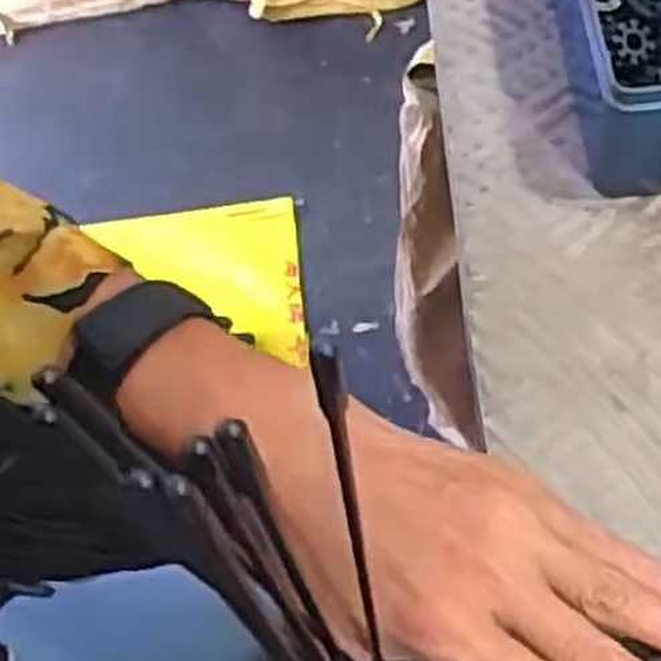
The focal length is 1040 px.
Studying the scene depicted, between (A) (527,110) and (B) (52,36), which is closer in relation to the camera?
(A) (527,110)

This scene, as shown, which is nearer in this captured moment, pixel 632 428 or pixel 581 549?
pixel 581 549

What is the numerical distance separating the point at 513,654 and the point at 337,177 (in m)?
1.300

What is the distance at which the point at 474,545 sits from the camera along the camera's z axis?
31.6 cm

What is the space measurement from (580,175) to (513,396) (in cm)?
10.7

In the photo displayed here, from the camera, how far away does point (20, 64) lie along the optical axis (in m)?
1.632

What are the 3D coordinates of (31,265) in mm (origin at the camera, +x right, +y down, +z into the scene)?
(-105, -23, 378)

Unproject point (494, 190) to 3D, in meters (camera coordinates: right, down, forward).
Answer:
(0.068, -0.058, 0.426)

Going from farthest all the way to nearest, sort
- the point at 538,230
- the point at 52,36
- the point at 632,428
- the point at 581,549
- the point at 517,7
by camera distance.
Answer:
the point at 52,36, the point at 517,7, the point at 538,230, the point at 632,428, the point at 581,549

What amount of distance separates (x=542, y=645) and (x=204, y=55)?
1.407 meters

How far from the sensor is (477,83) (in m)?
0.457

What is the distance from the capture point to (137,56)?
1.616 meters

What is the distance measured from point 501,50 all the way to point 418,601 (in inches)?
10.41

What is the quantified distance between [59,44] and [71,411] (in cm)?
136.9

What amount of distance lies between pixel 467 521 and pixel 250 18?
1.346m

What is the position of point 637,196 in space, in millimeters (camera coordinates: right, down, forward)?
(127, -55, 419)

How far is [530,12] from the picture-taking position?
47.7 centimetres

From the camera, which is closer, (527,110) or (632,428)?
(632,428)

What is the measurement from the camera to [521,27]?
1.551 feet

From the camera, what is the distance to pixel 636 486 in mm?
361

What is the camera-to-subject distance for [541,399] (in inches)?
14.92

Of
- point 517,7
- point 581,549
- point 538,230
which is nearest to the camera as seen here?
point 581,549

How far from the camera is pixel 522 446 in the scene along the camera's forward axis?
37.0 cm
